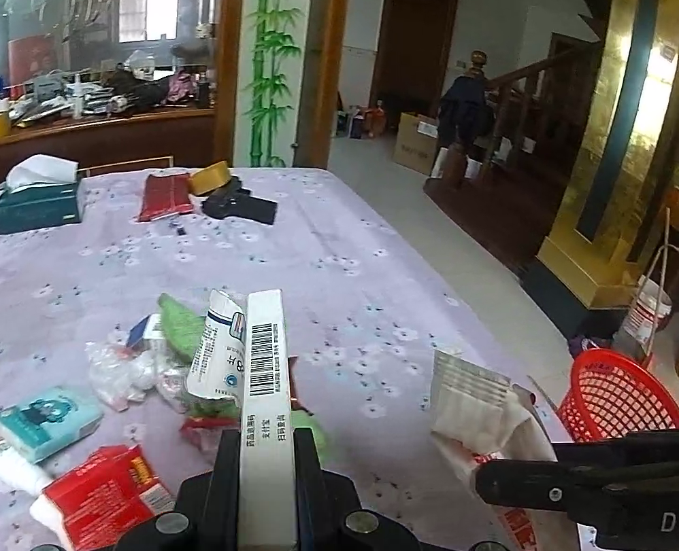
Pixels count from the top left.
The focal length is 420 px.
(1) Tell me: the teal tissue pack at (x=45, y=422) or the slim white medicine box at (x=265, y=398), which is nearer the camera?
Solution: For the teal tissue pack at (x=45, y=422) versus the slim white medicine box at (x=265, y=398), closer to the camera is the slim white medicine box.
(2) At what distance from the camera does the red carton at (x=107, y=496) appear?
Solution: The camera sees the red carton at (x=107, y=496) at a depth of 21.0 cm.
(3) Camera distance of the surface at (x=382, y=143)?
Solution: The range from the camera to the surface at (x=382, y=143) is 433.2 cm.
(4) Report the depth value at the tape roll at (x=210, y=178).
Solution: The distance from the camera to the tape roll at (x=210, y=178) is 65.4 cm.
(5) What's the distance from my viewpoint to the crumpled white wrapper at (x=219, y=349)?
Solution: The crumpled white wrapper at (x=219, y=349) is at a depth of 14.7 cm.
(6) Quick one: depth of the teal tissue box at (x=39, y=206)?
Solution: The teal tissue box at (x=39, y=206) lies at roughly 49.8 cm from the camera.
